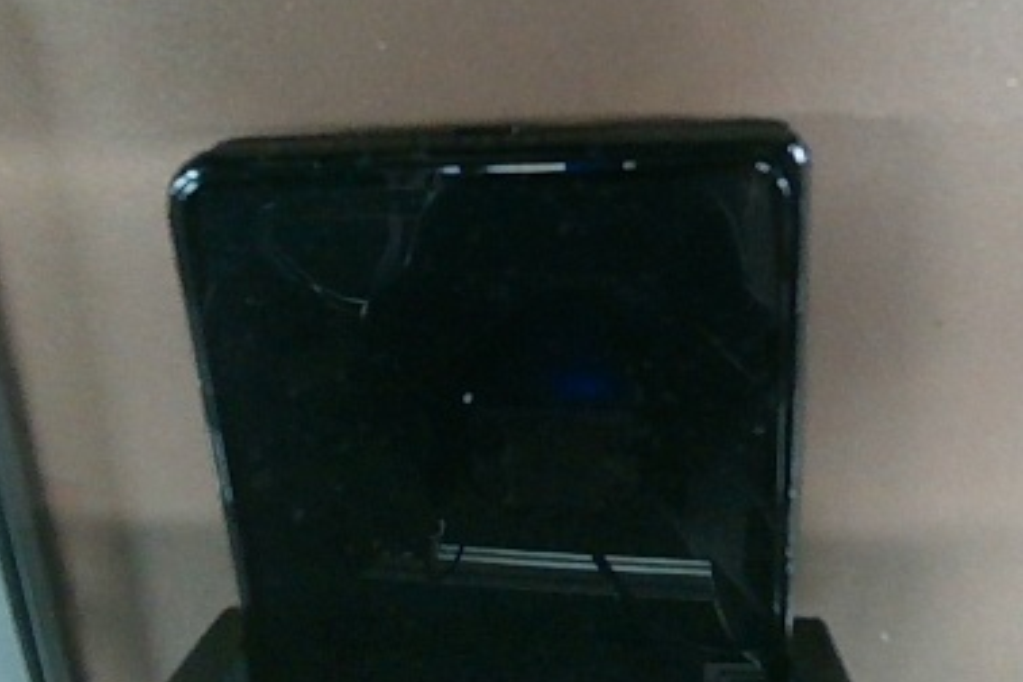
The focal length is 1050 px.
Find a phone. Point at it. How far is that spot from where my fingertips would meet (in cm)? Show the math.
Where the fingertips would meet: at (533, 656), depth ~ 16.4 cm
Phone: at (502, 350), depth ~ 12.3 cm
Ahead = object depth - fingertip depth = 12.3 - 16.4 = -4.1 cm
Right of the fingertips ~ -0.1 cm
Down from the fingertips ~ -5.1 cm
Total distance = sqrt(ahead**2 + right**2 + down**2) = sqrt((-4.1)**2 + (-0.1)**2 + (-5.1)**2) = 6.5 cm
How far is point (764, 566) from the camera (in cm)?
13.1
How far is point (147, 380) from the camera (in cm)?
13.9
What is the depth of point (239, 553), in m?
0.135
